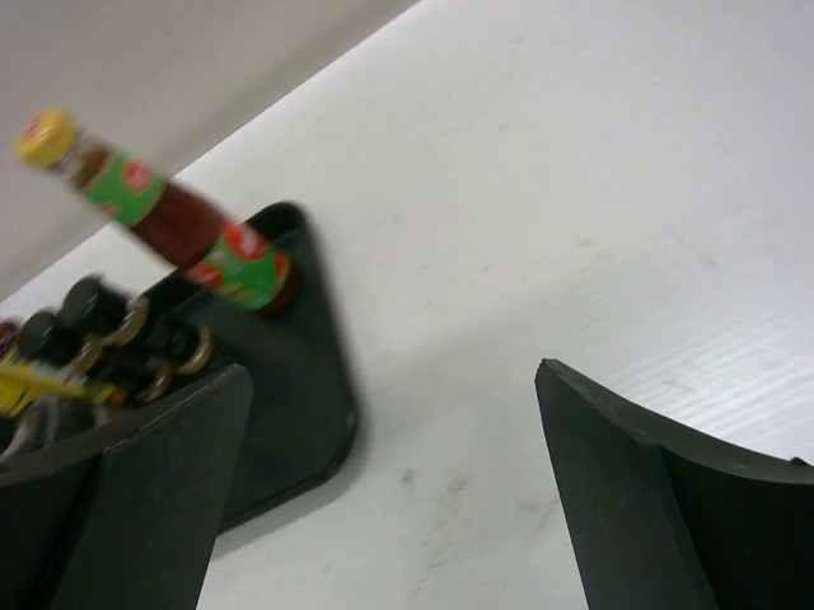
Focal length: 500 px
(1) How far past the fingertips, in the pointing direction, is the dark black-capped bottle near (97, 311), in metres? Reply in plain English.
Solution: Only counting the approach direction, the dark black-capped bottle near (97, 311) is forward of the fingertip plane by 0.133 m.
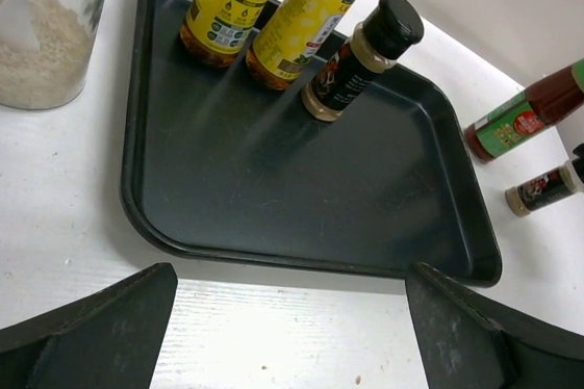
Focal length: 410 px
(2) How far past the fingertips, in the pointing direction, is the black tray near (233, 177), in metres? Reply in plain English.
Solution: Only counting the approach direction, the black tray near (233, 177) is forward of the fingertip plane by 0.118 m.
